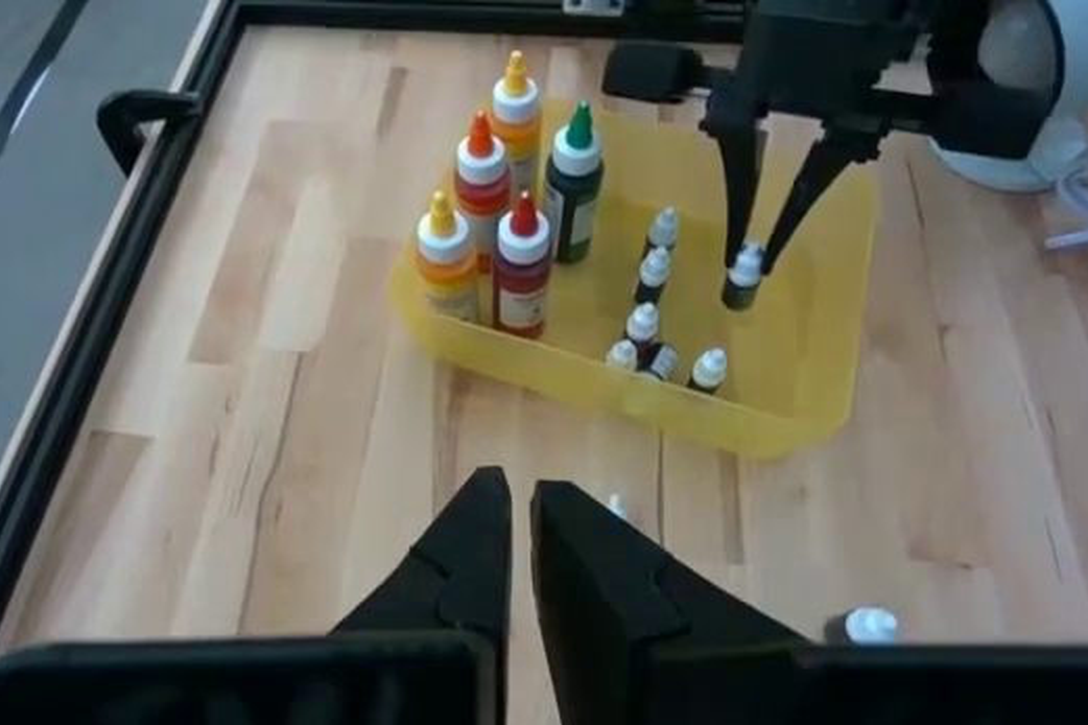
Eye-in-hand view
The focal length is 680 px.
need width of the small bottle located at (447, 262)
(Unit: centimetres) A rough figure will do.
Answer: About 3 centimeters, judging by the image.
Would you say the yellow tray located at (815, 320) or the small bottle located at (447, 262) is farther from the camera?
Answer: The yellow tray is the farther one.
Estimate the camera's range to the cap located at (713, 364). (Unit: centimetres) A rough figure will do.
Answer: Roughly 38 centimeters from the viewpoint.
